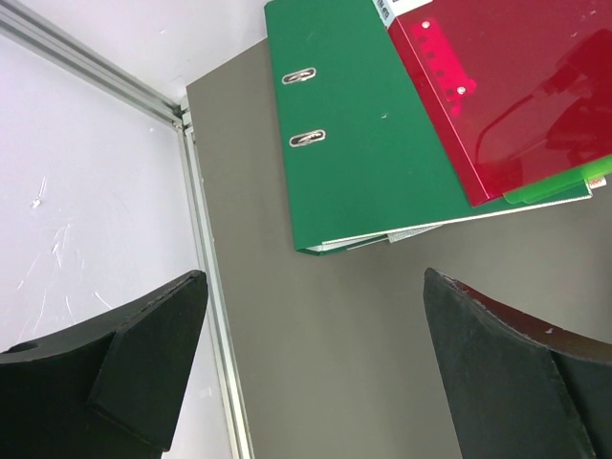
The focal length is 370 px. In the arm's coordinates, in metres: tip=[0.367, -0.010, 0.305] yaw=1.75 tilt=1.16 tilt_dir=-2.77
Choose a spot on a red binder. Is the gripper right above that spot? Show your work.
Red binder: pixel (511, 76)
Where the gripper would land: (425, 307)
Gap right in the picture ~ 0.105 m
Gap up in the picture ~ 0.217 m
Picture right, in the arm's axes = (cos(yaw), sin(yaw)) = (cos(1.75), sin(1.75)) = (-0.178, 0.984)
Picture up, in the arm's axes = (-sin(yaw), cos(yaw)) = (-0.984, -0.178)
Move = gap right * picture right + gap up * picture up = 0.105 * (-0.178, 0.984) + 0.217 * (-0.984, -0.178) = (-0.232, 0.065) m
New position = tip + move = (0.367, -0.010) + (-0.232, 0.065) = (0.135, 0.055) m
Length of the move = sqrt((-0.232)**2 + 0.065**2) = 0.241 m
Lined up (within 0.02 m)? 0.241 >= 0.02, so no
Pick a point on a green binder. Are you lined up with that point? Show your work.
Green binder: pixel (370, 174)
Where the gripper would land: (425, 307)
Gap right in the picture ~ -0.033 m
Gap up in the picture ~ 0.131 m
Picture right, in the arm's axes = (cos(yaw), sin(yaw)) = (cos(1.75), sin(1.75)) = (-0.178, 0.984)
Picture up, in the arm's axes = (-sin(yaw), cos(yaw)) = (-0.984, -0.178)
Move = gap right * picture right + gap up * picture up = -0.033 * (-0.178, 0.984) + 0.131 * (-0.984, -0.178) = (-0.123, -0.056) m
New position = tip + move = (0.367, -0.010) + (-0.123, -0.056) = (0.244, -0.066) m
Length of the move = sqrt((-0.123)**2 + (-0.056)**2) = 0.135 m
Lined up (within 0.02 m)? 0.135 >= 0.02, so no
